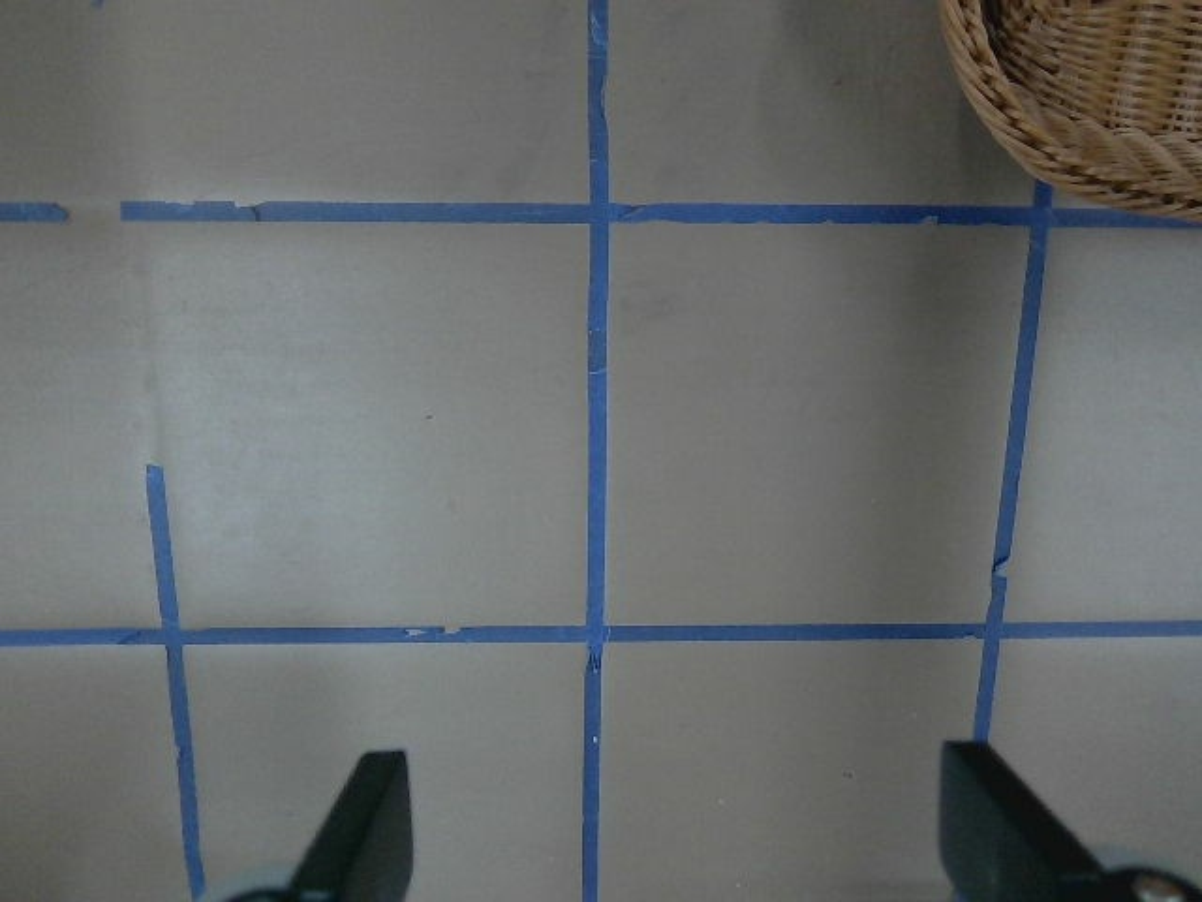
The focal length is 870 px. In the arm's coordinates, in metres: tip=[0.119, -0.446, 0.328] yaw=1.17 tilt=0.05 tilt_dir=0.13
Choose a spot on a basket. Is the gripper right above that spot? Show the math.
Basket: pixel (1086, 85)
Going straight down, the gripper lands at: (611, 462)
Offset right in the picture ≈ 0.245 m
Offset up in the picture ≈ 0.191 m
Picture right, in the arm's axes = (cos(yaw), sin(yaw)) = (cos(1.17), sin(1.17)) = (0.390, 0.921)
Picture up, in the arm's axes = (-sin(yaw), cos(yaw)) = (-0.921, 0.390)
Move = offset right · picture right + offset up · picture up = 0.245 · (0.390, 0.921) + 0.191 · (-0.921, 0.390) = (-0.080, 0.300) m
New position = tip + move = (0.119, -0.446) + (-0.080, 0.300) = (0.039, -0.146) m
Length of the move = √((-0.080)² + 0.300²) = 0.310 m
Lined up (within 0.02 m)? 0.310 ≥ 0.02, so no
